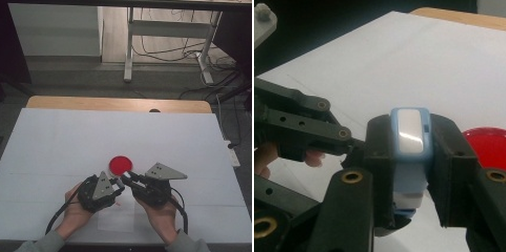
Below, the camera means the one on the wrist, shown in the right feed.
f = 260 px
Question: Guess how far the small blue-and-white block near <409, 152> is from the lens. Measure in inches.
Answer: 3.4 in

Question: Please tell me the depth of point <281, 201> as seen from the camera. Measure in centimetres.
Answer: 11.7 cm

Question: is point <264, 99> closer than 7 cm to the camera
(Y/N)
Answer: N

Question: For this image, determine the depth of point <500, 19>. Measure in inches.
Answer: 19.4 in

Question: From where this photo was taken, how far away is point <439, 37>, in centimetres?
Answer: 43.9 cm

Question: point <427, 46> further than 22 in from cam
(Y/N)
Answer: N

